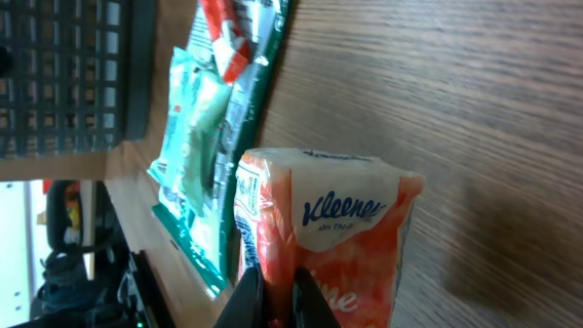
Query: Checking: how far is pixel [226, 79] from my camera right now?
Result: Close to 221 mm.
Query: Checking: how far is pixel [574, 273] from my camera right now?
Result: Close to 104 mm.
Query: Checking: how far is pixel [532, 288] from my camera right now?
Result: Close to 112 mm.
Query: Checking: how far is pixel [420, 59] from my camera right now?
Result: Close to 142 mm.
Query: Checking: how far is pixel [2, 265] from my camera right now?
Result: Close to 2088 mm.
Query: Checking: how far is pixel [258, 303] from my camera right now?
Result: Close to 72 mm.
